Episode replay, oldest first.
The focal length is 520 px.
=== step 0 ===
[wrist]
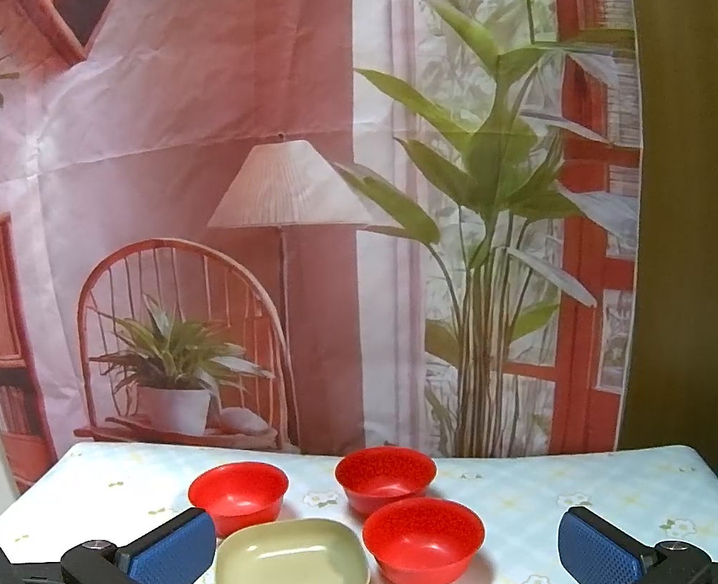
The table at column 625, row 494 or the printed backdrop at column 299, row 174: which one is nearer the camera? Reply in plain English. Comparing the table at column 625, row 494 with the printed backdrop at column 299, row 174, the nearer to the camera is the table.
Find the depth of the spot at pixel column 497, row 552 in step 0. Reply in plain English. Relative to the camera, the spot at pixel column 497, row 552 in step 0 sits at a depth of 494 mm.
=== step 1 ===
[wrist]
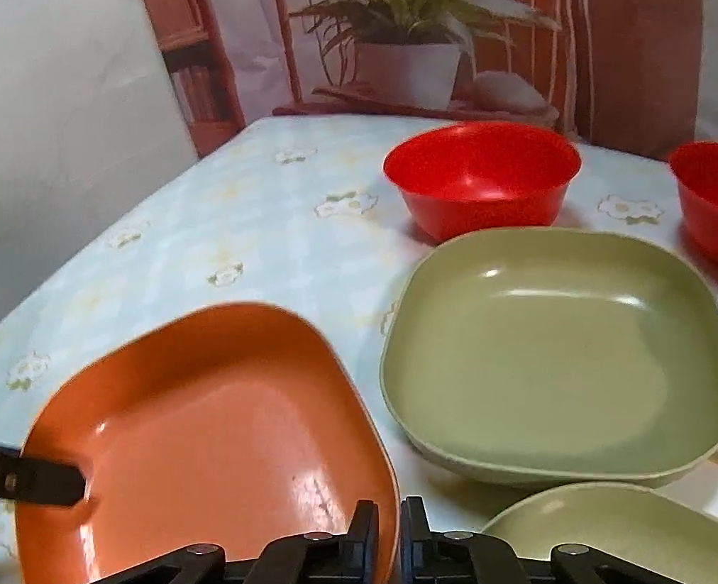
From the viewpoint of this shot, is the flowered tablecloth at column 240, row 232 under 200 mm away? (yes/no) No
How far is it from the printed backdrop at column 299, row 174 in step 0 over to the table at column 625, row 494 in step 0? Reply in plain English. The vector from the printed backdrop at column 299, row 174 in step 0 to the table at column 625, row 494 in step 0 has a length of 613 mm.
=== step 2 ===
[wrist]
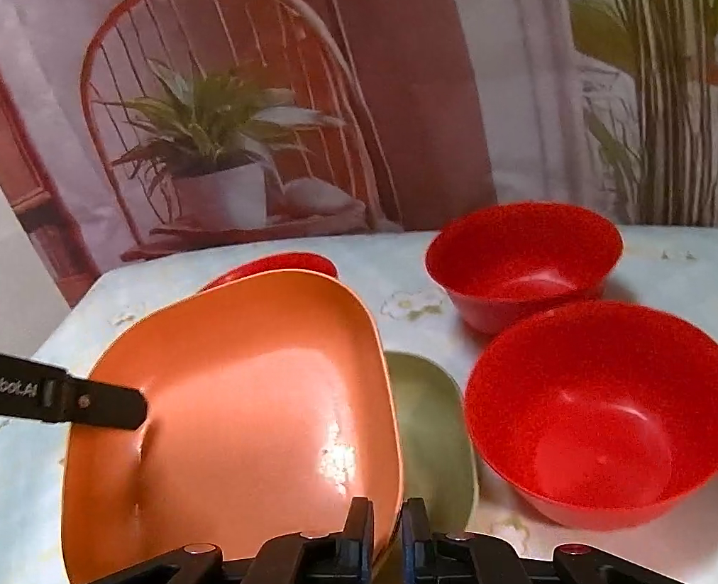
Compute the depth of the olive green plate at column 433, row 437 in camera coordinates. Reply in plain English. Along the camera's viewing axis, the olive green plate at column 433, row 437 is 243 mm out.
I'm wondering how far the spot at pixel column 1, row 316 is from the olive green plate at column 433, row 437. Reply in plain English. From the olive green plate at column 433, row 437 to the spot at pixel column 1, row 316 it is 1083 mm.
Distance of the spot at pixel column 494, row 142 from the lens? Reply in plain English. The spot at pixel column 494, row 142 lies at roughly 484 mm from the camera.
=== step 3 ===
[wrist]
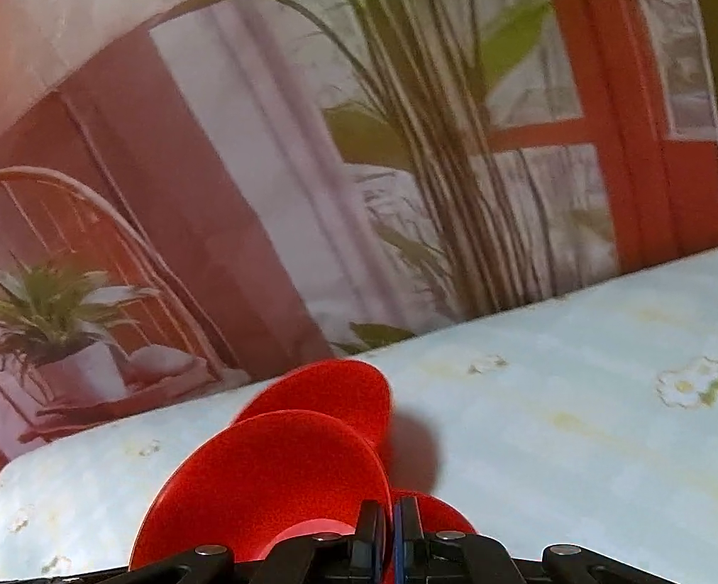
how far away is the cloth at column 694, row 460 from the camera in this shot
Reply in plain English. Relative to the camera, the cloth at column 694, row 460 sits at a depth of 223 mm.
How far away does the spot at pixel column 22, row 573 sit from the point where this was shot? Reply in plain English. The spot at pixel column 22, row 573 has a depth from the camera of 382 mm.
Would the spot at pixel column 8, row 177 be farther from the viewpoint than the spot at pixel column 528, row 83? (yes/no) Yes
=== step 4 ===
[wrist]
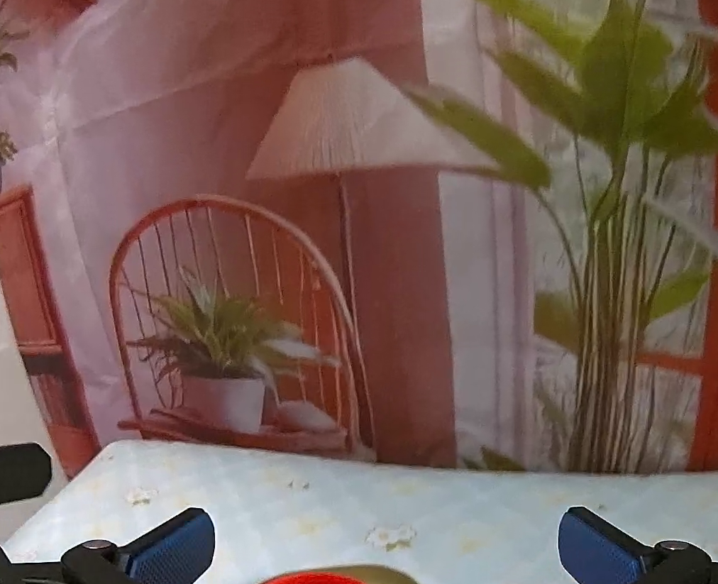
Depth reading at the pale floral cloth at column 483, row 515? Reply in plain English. The estimated depth of the pale floral cloth at column 483, row 515 from the camera is 469 mm.
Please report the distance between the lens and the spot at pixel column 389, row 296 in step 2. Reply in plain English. Relative to the camera, the spot at pixel column 389, row 296 in step 2 sits at a depth of 392 mm.
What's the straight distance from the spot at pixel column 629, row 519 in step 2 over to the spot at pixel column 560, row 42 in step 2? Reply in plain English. The direct distance between the spot at pixel column 629, row 519 in step 2 and the spot at pixel column 560, row 42 in step 2 works out to 386 mm.
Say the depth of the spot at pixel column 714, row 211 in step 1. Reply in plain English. The camera sees the spot at pixel column 714, row 211 in step 1 at a depth of 235 mm.
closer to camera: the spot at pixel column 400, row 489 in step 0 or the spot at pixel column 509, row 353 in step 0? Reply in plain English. Comparing the spot at pixel column 400, row 489 in step 0 with the spot at pixel column 509, row 353 in step 0, the nearer to the camera is the spot at pixel column 400, row 489 in step 0.
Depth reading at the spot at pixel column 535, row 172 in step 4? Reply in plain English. The distance between the lens and the spot at pixel column 535, row 172 in step 4 is 505 mm.
